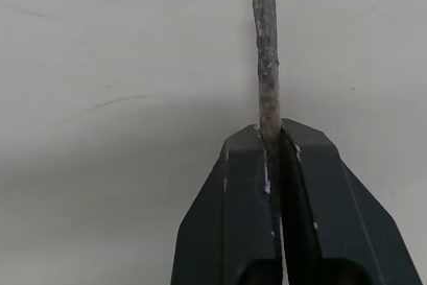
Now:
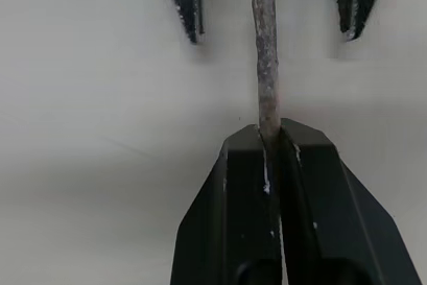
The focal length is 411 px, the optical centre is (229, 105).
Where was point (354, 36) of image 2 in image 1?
moved
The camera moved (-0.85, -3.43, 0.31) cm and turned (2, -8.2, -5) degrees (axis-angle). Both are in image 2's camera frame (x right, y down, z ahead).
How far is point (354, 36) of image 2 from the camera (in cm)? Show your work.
Same point in image 1: it moved, so can't triangulate
Depth by eye: about 9.2 cm
